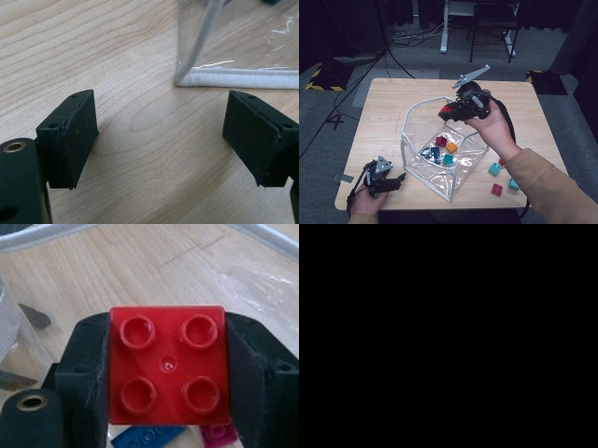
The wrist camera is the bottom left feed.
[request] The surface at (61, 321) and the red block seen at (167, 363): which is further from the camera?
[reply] surface at (61, 321)
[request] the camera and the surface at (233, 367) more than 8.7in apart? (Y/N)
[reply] N
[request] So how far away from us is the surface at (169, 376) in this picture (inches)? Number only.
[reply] 4.0
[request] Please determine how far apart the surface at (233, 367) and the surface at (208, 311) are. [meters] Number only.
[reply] 0.019
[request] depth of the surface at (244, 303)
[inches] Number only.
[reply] 15.3
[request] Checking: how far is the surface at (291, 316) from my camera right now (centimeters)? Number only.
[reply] 37.9
